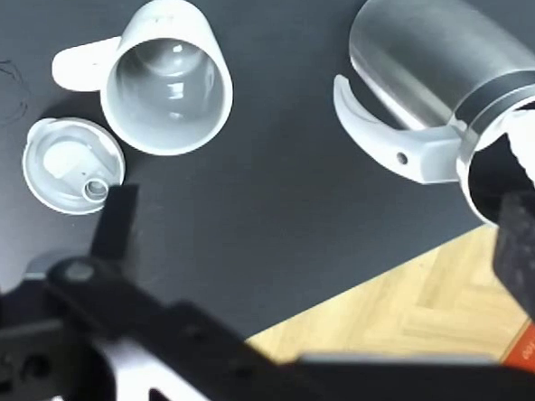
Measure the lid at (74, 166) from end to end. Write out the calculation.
Real size: about 8.8 cm
Edge pixels: (24, 155), (124, 177)
Apparent size = sqrt((124 - 24)^2 + (177 - 155)^2) = 102 px
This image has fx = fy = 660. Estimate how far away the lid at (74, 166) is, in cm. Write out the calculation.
Depth = focal length * real size / apparent size = 660 * 8.8 / 102 = 56.9 cm
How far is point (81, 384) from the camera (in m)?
0.12
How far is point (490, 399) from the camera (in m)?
0.09
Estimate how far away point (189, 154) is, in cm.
59.2
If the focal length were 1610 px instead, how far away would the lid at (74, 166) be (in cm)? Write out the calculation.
Depth = focal length * real size / apparent size = 1610 * 8.8 / 102 = 138.9 cm
